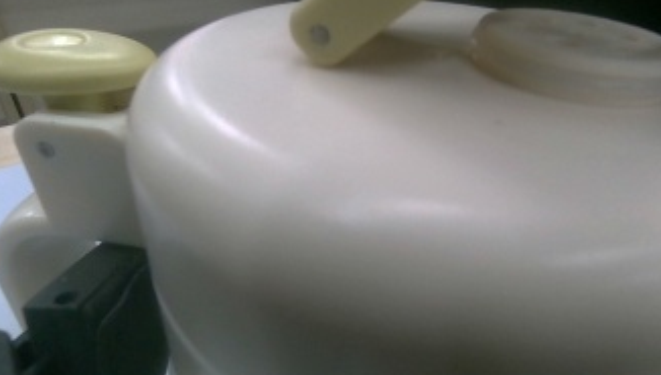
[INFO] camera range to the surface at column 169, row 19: 130 cm
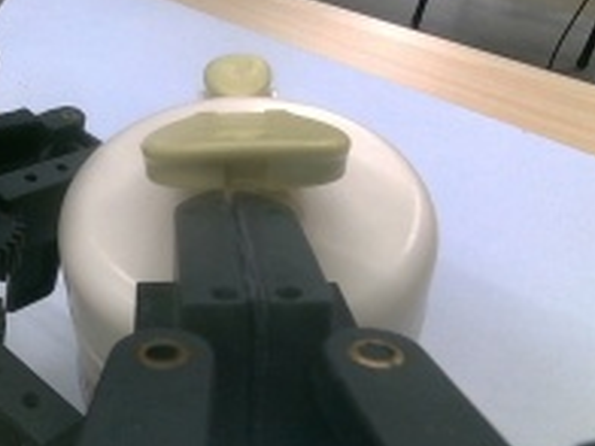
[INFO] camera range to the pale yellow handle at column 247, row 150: 10 cm
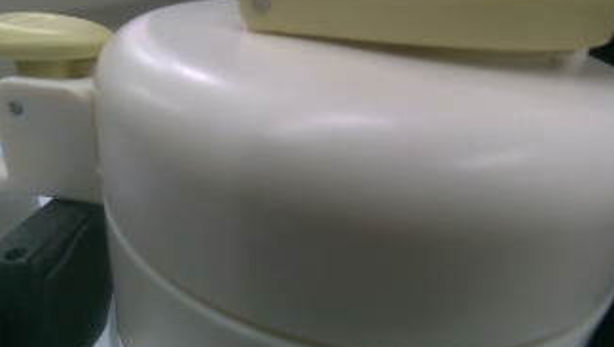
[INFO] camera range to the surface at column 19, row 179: 7 cm
